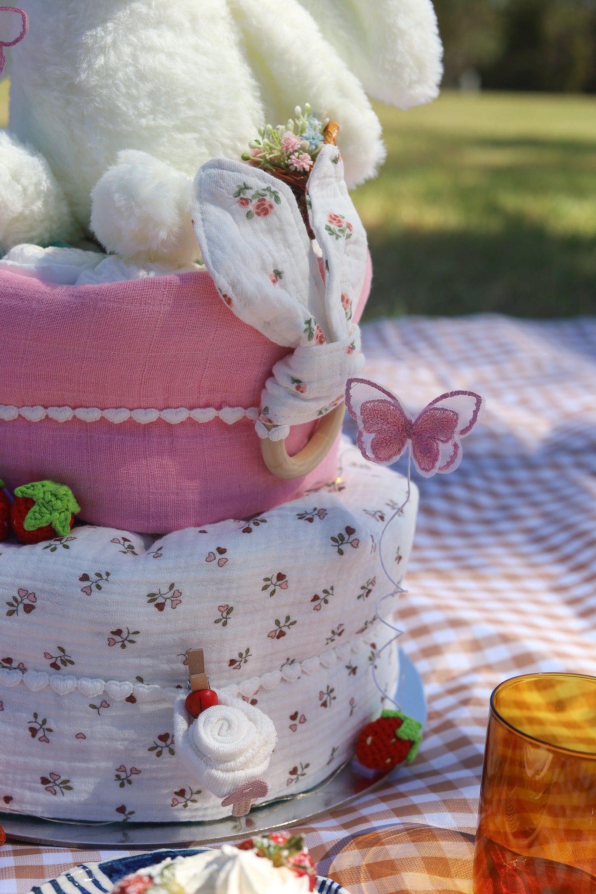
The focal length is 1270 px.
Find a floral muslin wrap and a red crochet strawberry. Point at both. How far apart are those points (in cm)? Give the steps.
Floral muslin wrap: at (289, 277), depth ≈ 93.4 cm
Red crochet strawberry: at (43, 511), depth ≈ 93.9 cm
Difference across the image ≈ 25.0 cm
Depth difference = 93.9 - 93.4 = 0.5 cm
Straight-line distance = sqrt(difference across the image^2 + depth difference^2) = sqrt(25.0^2 + 0.5^2) = 25.0 cm
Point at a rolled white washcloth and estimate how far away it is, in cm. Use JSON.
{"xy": [224, 744], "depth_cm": 89.6}
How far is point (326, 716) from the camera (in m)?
1.03
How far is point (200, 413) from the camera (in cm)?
95.7
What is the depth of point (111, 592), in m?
0.92
